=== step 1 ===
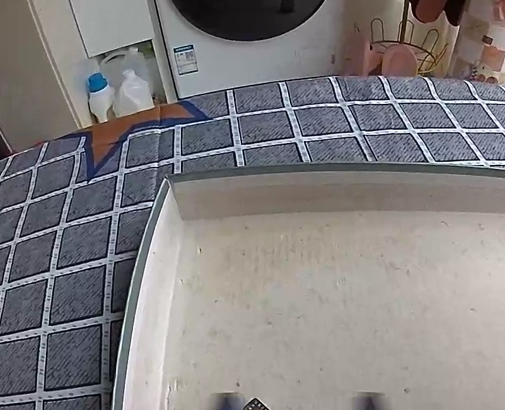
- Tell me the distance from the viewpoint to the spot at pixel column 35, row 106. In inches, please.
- 36.8in
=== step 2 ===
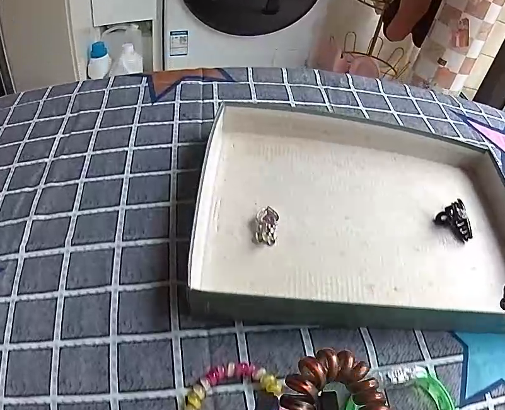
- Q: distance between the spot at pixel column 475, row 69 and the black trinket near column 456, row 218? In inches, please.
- 43.1in
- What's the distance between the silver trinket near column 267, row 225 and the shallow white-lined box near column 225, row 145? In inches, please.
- 4.4in
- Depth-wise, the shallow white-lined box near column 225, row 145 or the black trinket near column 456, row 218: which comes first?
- the black trinket
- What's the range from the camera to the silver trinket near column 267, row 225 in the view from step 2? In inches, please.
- 11.8in
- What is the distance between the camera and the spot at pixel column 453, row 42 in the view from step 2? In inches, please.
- 37.9in
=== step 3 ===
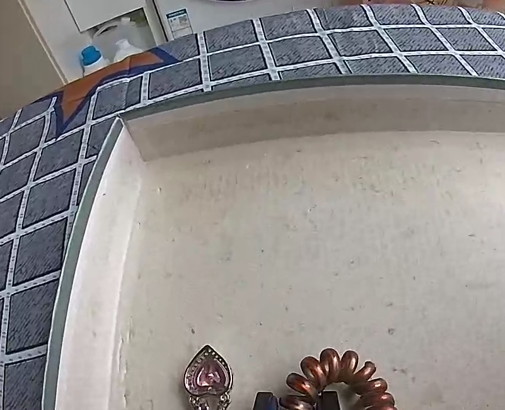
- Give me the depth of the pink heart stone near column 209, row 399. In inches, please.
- 4.9in
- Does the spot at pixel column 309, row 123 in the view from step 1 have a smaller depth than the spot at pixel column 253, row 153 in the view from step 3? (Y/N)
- N
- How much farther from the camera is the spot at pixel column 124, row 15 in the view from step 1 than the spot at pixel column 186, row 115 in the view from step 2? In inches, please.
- 28.1in
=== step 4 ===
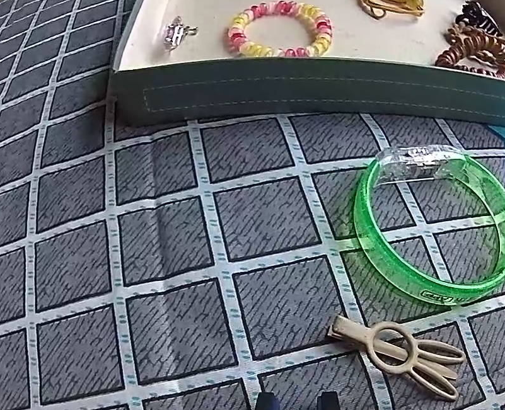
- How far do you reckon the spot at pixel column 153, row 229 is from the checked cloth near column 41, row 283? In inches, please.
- 2.2in
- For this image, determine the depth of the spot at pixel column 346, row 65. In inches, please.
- 6.6in
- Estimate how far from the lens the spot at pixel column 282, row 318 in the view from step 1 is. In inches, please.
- 7.0in
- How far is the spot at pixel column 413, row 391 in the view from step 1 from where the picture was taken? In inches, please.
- 5.6in
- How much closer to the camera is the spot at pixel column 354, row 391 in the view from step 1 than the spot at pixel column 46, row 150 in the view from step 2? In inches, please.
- 8.6in
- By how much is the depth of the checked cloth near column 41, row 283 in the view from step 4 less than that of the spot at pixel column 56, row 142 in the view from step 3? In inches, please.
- 4.2in
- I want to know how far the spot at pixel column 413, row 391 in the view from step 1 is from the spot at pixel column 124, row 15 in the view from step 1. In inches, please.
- 51.7in
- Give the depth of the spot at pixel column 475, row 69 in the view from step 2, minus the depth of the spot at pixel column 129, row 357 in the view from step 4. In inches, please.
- 39.2in
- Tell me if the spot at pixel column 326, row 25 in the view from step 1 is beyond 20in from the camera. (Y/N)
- Y
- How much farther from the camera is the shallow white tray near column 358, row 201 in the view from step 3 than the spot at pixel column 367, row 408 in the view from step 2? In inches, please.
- 2.2in
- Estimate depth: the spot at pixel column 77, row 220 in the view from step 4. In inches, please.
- 6.5in
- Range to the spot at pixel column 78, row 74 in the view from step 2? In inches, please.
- 44.5in
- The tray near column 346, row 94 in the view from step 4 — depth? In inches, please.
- 7.2in
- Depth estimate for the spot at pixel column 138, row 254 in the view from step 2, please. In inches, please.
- 11.2in
